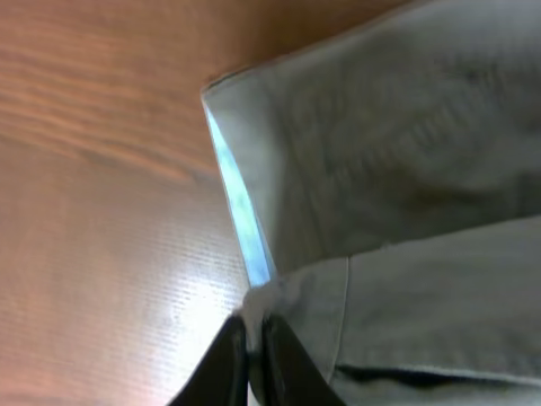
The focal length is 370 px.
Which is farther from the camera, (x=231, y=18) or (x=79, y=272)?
(x=79, y=272)

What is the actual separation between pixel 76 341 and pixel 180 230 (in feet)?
0.383

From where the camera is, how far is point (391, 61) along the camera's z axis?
235 millimetres

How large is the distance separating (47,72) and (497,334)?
0.348m

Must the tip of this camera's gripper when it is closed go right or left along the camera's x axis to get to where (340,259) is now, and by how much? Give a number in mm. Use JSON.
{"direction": "right", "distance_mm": 52}

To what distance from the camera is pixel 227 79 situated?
0.241m

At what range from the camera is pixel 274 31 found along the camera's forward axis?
0.782ft

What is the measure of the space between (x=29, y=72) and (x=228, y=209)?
6.39 inches

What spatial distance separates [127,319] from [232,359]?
22.5 centimetres

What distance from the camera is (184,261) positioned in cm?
25.8

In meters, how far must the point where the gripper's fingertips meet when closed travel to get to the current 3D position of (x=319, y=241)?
0.160

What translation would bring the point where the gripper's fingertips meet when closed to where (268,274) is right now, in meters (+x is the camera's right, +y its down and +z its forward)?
(0.003, 0.016, 0.161)

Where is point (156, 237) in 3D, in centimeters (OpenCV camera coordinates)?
(-8.1, 2.4, 25.5)

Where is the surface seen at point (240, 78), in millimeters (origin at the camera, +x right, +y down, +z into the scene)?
(-20, -82, 241)

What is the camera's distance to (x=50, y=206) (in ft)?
0.822

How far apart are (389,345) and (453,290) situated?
0.057 meters

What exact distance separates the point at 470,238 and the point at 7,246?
1.053ft

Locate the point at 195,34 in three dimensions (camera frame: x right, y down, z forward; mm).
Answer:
(-49, -111, 238)

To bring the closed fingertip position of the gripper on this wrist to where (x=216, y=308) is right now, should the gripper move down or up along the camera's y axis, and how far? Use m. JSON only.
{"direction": "down", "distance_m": 0.042}

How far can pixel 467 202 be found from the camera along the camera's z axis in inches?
9.54

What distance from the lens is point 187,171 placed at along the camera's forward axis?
249 mm

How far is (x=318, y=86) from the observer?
0.238 metres

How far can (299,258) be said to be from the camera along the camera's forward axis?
254 mm
